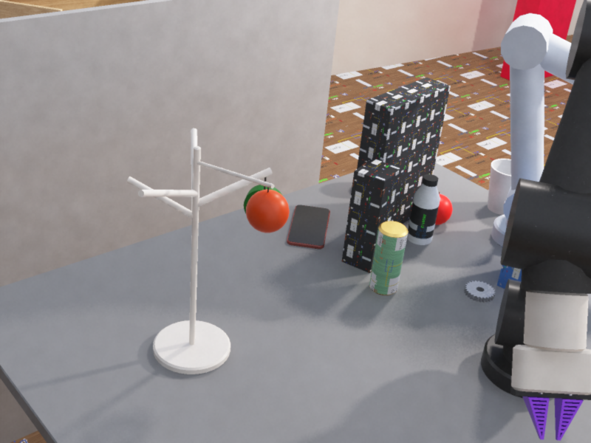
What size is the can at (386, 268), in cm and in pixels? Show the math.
True span ~ 14.0 cm
Opposite edges: (382, 295), (394, 221)
Apparent span = sqrt((394 - 382)**2 + (295 - 221)**2) = 75 px
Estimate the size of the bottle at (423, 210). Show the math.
True span ~ 14.8 cm
Opposite edges: (417, 243), (431, 174)
Apparent span = sqrt((431 - 417)**2 + (243 - 174)**2) = 70 px
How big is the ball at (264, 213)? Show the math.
True span ~ 5.5 cm
Opposite edges: (252, 226), (282, 196)
Apparent span = sqrt((282 - 252)**2 + (226 - 196)**2) = 42 px
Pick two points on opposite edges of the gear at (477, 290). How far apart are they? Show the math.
True span ~ 5.5 cm
Opposite edges: (464, 287), (494, 295)
Apparent span = sqrt((494 - 464)**2 + (295 - 287)**2) = 31 px
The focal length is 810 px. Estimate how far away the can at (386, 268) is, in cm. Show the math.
Distance = focal length * true span / apparent span = 810 * 14.0 / 75 = 151.2 cm
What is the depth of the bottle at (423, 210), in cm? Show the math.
Distance = focal length * true span / apparent span = 810 * 14.8 / 70 = 171.3 cm
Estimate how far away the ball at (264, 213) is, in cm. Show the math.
Distance = focal length * true span / apparent span = 810 * 5.5 / 42 = 106.1 cm
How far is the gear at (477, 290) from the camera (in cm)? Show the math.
Distance = focal length * true span / apparent span = 810 * 5.5 / 31 = 143.7 cm
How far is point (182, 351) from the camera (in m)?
1.292
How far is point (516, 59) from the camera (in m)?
1.496
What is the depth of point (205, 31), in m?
1.891
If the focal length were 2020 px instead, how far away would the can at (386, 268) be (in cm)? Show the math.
Distance = focal length * true span / apparent span = 2020 * 14.0 / 75 = 377.1 cm
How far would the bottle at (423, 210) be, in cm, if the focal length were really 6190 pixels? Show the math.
Distance = focal length * true span / apparent span = 6190 * 14.8 / 70 = 1308.7 cm
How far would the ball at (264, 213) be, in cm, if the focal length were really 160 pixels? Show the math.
Distance = focal length * true span / apparent span = 160 * 5.5 / 42 = 21.0 cm
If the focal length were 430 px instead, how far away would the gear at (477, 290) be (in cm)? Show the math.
Distance = focal length * true span / apparent span = 430 * 5.5 / 31 = 76.3 cm
